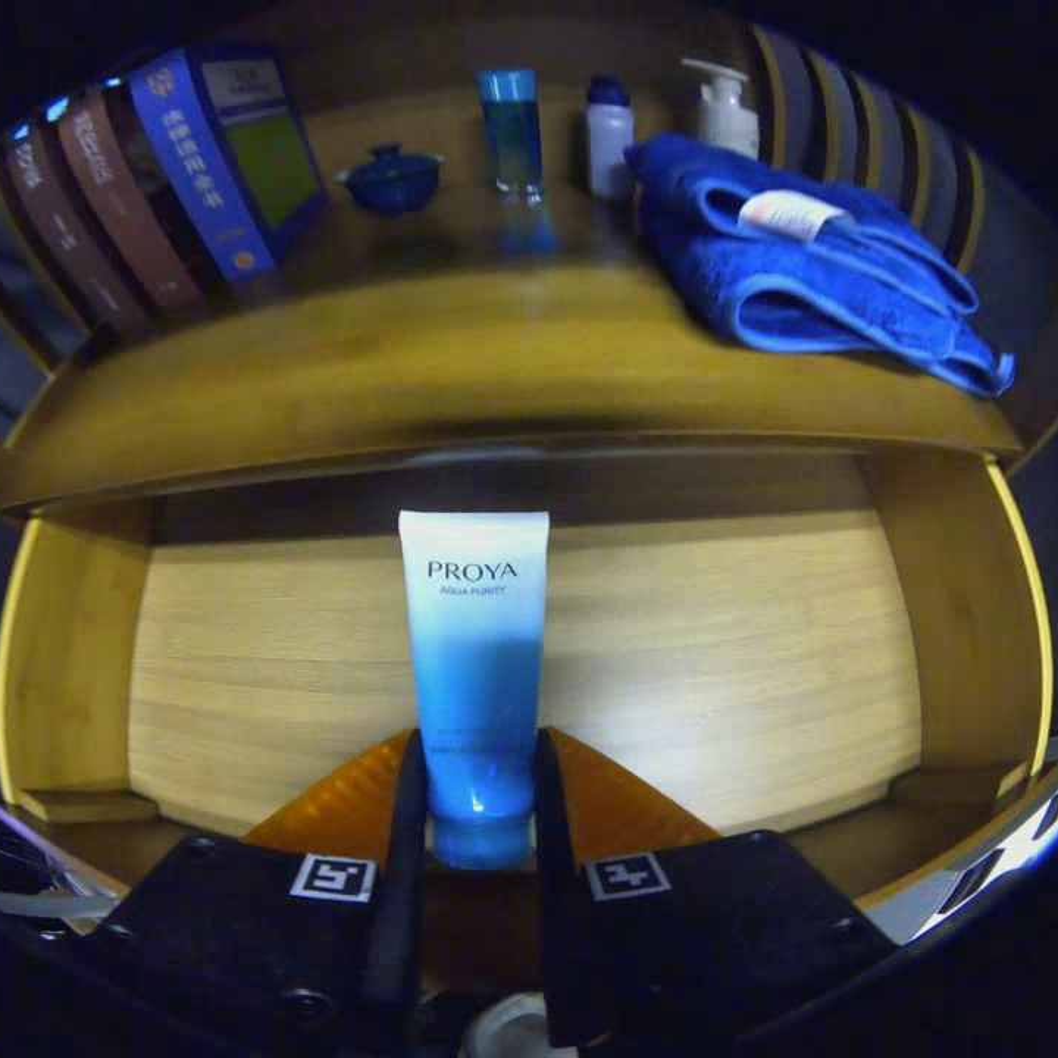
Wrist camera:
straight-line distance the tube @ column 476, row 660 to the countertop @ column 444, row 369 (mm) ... 110
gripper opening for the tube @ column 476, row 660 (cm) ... 3.0
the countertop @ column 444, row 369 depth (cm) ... 15.4
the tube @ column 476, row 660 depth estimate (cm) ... 10.9
